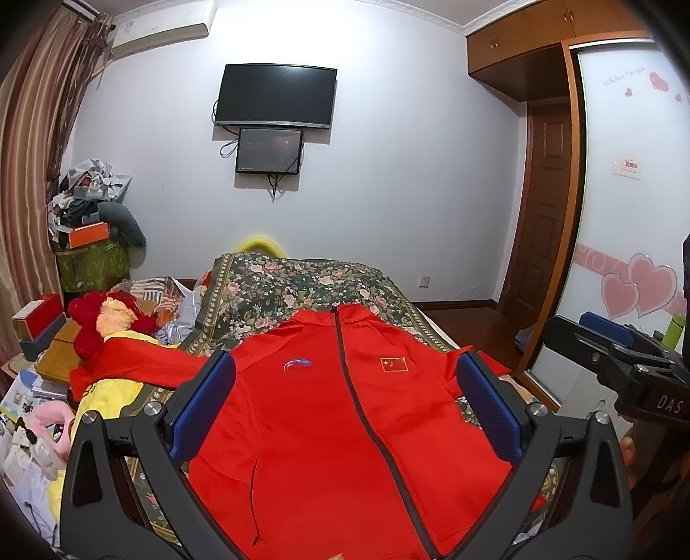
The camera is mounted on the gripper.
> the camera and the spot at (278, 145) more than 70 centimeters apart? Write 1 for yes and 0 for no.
1
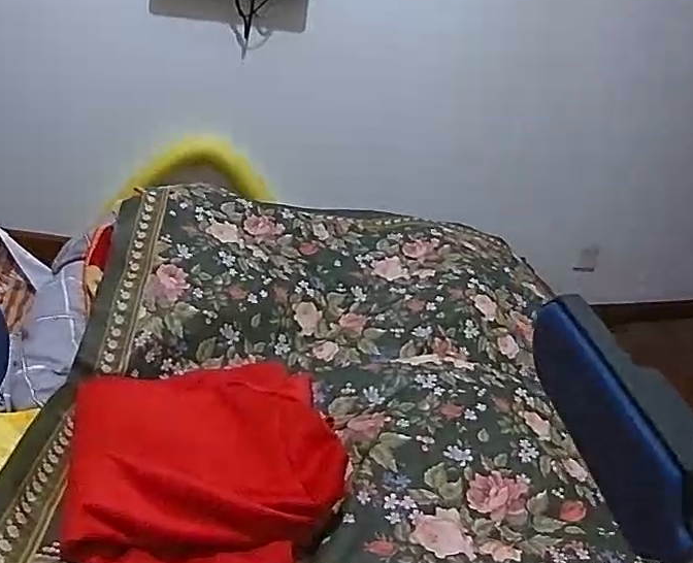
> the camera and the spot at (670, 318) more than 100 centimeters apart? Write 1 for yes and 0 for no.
1
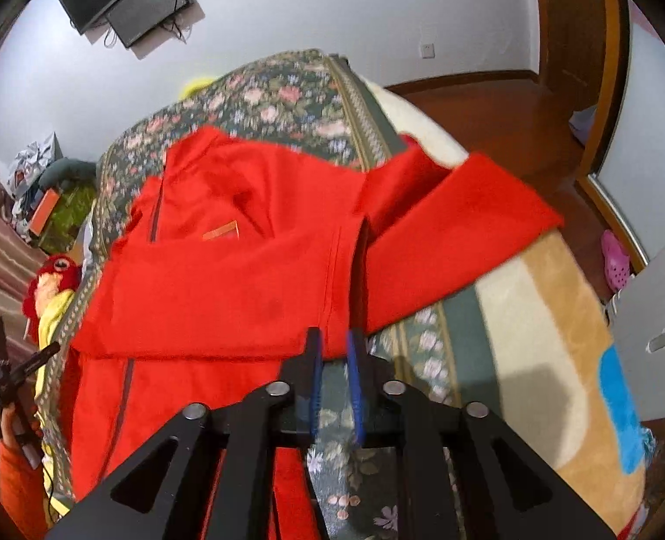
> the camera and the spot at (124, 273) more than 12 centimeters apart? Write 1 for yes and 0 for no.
1
